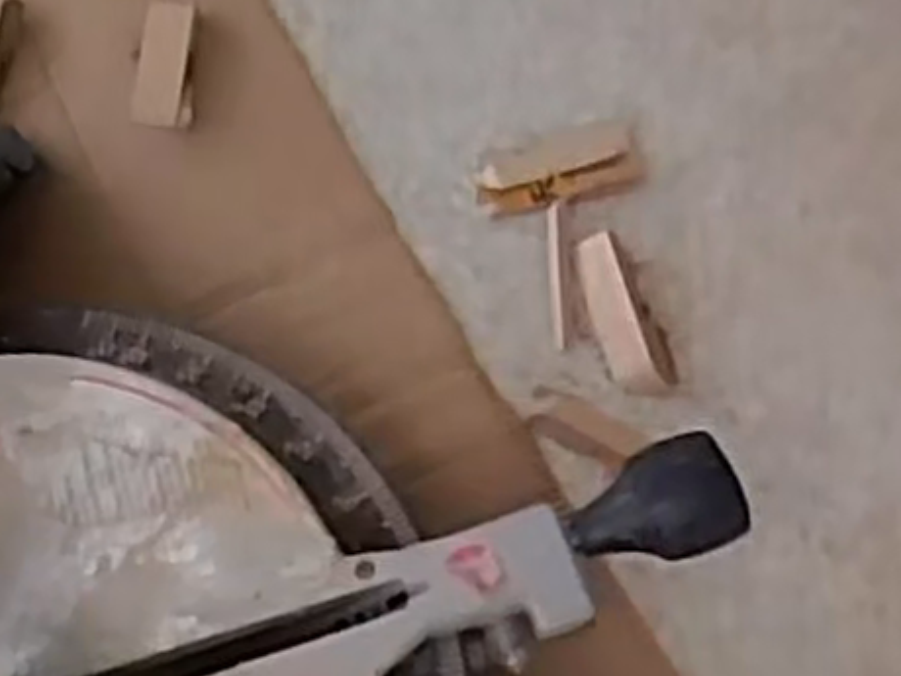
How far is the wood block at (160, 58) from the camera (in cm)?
65.8
